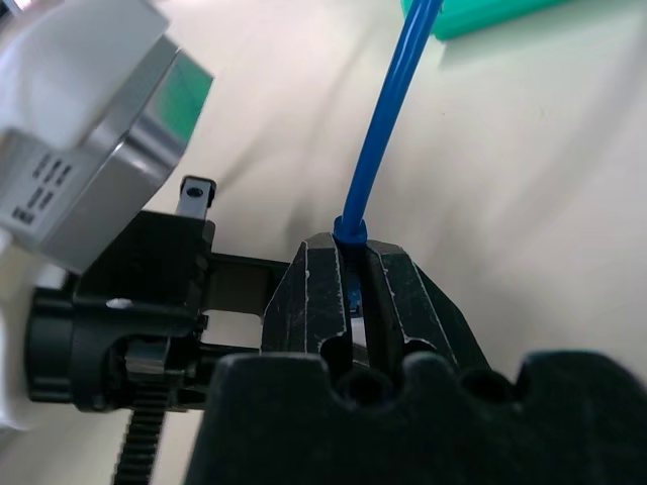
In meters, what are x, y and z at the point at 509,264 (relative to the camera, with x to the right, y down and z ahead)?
(0.064, 0.007, 0.133)

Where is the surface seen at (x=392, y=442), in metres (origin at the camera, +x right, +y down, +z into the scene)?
(0.009, 0.025, 0.049)

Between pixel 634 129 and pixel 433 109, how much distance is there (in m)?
0.07

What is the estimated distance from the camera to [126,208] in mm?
66

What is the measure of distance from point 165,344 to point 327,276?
46 mm

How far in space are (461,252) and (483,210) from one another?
0.02 meters

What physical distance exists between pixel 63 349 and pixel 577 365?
10.2 cm

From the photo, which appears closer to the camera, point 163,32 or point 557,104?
point 163,32

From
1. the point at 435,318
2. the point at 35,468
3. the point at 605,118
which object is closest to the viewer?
the point at 435,318

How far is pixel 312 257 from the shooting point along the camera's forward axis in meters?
0.09

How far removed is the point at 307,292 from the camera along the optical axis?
7.5 centimetres

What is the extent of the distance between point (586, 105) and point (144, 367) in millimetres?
170

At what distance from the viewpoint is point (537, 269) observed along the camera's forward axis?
12.9cm

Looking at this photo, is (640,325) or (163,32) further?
(640,325)

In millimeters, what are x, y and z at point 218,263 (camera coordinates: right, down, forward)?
(-30, 6, 121)

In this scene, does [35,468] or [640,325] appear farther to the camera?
[35,468]

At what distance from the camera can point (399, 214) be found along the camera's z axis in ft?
0.52

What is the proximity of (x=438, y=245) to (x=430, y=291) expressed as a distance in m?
0.07

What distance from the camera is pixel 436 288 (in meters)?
0.08

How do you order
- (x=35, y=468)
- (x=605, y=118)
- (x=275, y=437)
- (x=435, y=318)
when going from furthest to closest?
(x=35, y=468)
(x=605, y=118)
(x=435, y=318)
(x=275, y=437)

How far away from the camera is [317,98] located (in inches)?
8.26

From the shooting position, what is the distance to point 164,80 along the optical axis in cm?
6.8

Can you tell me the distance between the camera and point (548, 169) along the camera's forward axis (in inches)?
5.59
